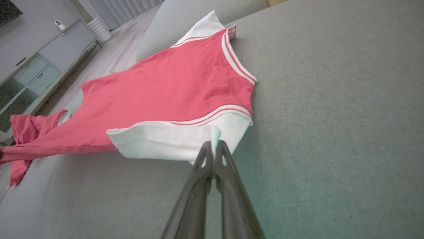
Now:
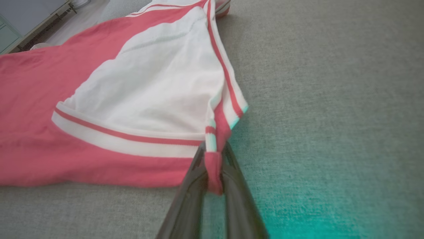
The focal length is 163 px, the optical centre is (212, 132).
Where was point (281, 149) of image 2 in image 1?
[268, 98]
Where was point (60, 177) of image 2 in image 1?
hidden
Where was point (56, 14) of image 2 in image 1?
[86, 51]
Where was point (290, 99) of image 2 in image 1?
[271, 77]
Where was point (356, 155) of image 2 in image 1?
[301, 93]
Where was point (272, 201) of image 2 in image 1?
[265, 117]
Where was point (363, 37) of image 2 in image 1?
[311, 40]
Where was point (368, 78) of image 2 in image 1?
[310, 60]
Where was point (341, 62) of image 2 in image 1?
[297, 55]
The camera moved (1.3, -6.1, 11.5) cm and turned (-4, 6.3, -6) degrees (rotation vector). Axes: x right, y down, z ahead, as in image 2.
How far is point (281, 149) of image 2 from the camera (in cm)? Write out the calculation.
In image 1: (268, 98)
Lens distortion: small
Without the rotation = (268, 98) rotated by (4, -6.3, 6) degrees = (253, 92)
Disparity in y = 92 - 149 = -57 px
Pixels from centre = 92 - 132 = -40 px
Depth = (focal length * move down - pixels from centre * move ahead) / disparity = (163 * (-6.1) - (-40) * 11.5) / (-57) = (-994.3 - (-460)) / (-57) = -534.3 / (-57) = 9.4 cm
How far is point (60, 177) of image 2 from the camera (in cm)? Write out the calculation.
In image 1: hidden, so can't triangulate
Estimated depth ~ 11.6 cm
